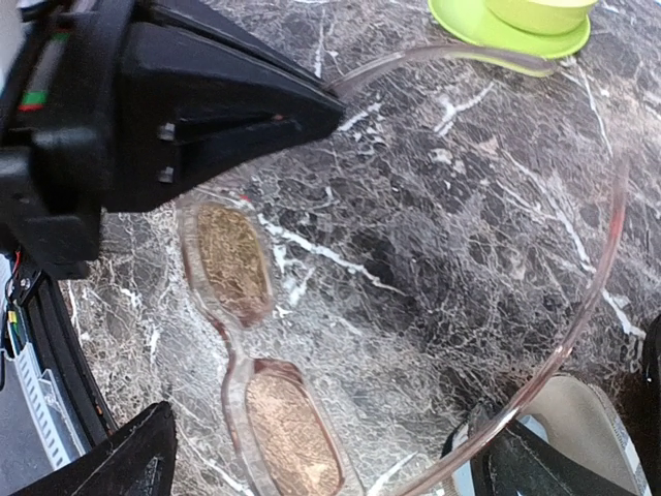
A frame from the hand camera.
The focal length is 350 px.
> What's the vertical misalignment between the gripper heading and the green plate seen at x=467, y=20, seen in the wrist cam, in inches?
Offset is 6.4 in up.
> In this wrist-cam shot, is the green plate right of the fingers?
Yes.
